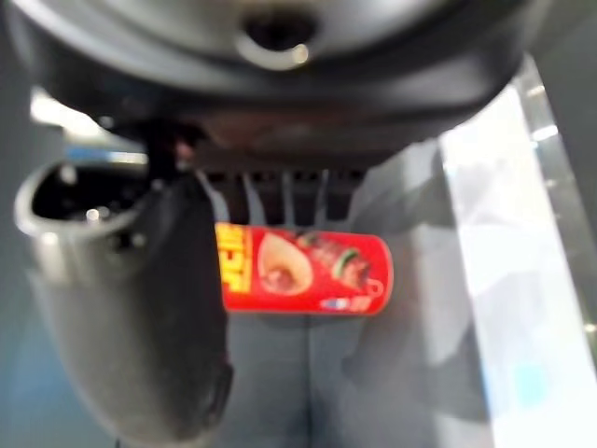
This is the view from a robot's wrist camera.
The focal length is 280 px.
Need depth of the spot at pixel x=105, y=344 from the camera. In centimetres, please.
Around 6 cm.

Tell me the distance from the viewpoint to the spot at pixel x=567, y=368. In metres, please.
About 0.11 m from the camera.

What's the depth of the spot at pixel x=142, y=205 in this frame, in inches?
It's roughly 2 in from the lens.

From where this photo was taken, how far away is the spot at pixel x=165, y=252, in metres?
Depth: 0.06 m.

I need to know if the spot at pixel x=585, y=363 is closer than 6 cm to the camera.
Nope

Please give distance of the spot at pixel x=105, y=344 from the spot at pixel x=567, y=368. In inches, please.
Around 6 in, point to point.

